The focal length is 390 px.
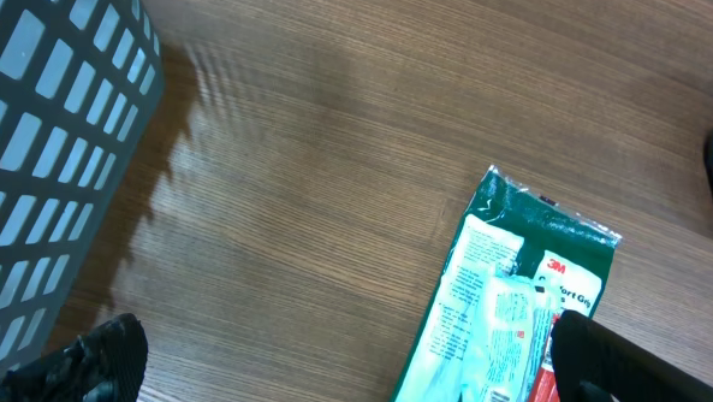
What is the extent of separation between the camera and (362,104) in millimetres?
338

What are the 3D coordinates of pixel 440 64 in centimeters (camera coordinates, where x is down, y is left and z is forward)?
(-12.3, -7.6, 35.1)

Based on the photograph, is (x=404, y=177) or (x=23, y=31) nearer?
(x=23, y=31)

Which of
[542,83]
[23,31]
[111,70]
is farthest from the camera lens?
[542,83]

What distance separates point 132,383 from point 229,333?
0.754ft

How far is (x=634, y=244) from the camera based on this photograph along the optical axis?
35.2cm

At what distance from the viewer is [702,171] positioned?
369 millimetres

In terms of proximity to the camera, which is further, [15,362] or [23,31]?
[15,362]

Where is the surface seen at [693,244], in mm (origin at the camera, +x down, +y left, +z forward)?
(40, -308, 359)

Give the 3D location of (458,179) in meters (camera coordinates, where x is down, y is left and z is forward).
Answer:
(-0.018, -0.088, 0.340)

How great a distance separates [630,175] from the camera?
0.360 meters

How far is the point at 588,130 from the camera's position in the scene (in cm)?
36.0

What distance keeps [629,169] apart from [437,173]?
7.23 inches

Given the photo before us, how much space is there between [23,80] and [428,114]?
27.6 cm

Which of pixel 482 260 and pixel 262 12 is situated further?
pixel 262 12

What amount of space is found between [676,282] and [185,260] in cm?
42.5

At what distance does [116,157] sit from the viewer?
10.44 inches

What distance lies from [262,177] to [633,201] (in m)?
0.332

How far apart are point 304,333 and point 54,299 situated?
0.176 m

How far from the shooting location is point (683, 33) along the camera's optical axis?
1.261 ft

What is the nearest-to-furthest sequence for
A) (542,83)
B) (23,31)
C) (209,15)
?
1. (23,31)
2. (209,15)
3. (542,83)

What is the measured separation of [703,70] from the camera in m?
0.382

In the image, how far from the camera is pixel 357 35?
1.132 ft
